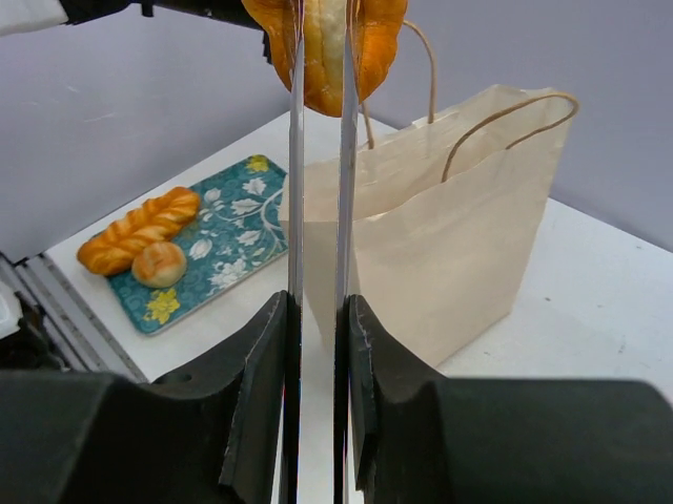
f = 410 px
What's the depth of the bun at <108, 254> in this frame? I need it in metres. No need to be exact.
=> 0.66 metres
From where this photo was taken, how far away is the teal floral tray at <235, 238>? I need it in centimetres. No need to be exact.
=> 72 centimetres
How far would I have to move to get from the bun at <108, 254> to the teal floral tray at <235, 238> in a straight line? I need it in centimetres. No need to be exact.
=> 20 centimetres
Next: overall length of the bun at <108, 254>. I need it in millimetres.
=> 223 millimetres
